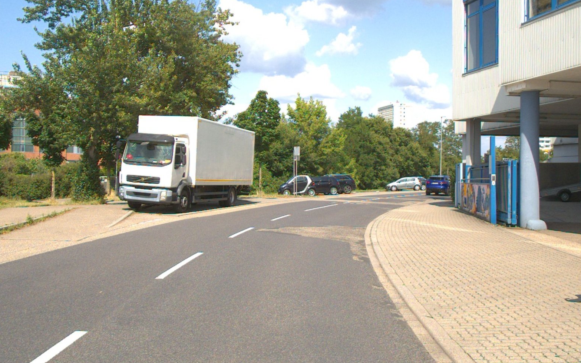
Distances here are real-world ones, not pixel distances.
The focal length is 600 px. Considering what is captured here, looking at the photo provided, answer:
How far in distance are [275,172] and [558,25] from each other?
4678 centimetres

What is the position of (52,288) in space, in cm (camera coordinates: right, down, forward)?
(-305, 131, 766)

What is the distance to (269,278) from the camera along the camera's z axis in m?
9.18

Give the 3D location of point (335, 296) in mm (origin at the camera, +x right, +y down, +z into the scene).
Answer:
(605, 1471, 8046)

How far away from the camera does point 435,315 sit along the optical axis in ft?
23.1

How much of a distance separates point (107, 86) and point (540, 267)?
18.8 meters

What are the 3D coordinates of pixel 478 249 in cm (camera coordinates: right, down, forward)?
(417, 143, 1334)

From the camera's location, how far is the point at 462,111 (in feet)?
87.9

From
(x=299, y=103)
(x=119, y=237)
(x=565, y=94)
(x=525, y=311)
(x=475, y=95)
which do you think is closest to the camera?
(x=525, y=311)

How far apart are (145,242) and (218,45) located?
795 inches

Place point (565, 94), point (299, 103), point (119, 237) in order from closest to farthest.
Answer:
point (119, 237) < point (565, 94) < point (299, 103)

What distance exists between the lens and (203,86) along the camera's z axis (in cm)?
2862

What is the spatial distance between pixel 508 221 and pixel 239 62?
1805 cm

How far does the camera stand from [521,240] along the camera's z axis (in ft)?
49.7

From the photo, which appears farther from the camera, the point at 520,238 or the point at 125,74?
the point at 125,74

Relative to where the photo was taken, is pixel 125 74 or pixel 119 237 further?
pixel 125 74

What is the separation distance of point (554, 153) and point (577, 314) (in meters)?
43.7

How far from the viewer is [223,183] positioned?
2603 cm

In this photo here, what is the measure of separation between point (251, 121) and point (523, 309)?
3400cm

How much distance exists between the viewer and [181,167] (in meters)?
22.2

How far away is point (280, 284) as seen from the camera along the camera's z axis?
336 inches

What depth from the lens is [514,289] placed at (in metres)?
8.62

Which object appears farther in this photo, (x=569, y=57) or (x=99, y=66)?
(x=99, y=66)
